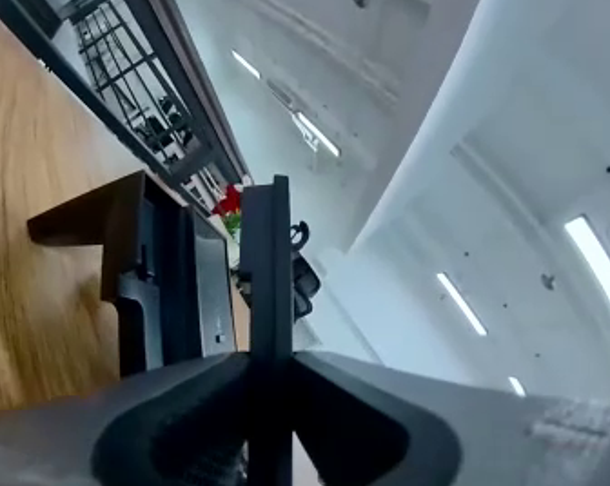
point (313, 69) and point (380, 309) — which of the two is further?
point (380, 309)

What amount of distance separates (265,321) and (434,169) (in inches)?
152.61

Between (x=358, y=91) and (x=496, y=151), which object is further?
(x=358, y=91)

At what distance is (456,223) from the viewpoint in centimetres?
402.8

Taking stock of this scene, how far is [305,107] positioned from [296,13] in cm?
179.2

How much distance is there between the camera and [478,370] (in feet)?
15.283

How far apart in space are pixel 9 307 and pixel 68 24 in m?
6.156

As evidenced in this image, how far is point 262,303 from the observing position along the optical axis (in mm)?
109

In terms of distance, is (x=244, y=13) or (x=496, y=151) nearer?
(x=496, y=151)

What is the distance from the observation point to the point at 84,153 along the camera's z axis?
0.837ft

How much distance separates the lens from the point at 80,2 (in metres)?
2.971

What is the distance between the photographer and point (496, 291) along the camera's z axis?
4.057 m

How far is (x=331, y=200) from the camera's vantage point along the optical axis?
5.344 meters

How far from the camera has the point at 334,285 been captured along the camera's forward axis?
495.5 cm

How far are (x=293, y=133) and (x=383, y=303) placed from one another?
3817mm

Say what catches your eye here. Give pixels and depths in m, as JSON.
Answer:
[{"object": "handset", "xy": [305, 281], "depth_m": 2.087}]

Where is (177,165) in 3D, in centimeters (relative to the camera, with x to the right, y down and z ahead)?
(-37.7, -22.7, 73.3)

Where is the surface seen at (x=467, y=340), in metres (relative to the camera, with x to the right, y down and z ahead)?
(3.051, 1.835, 4.824)
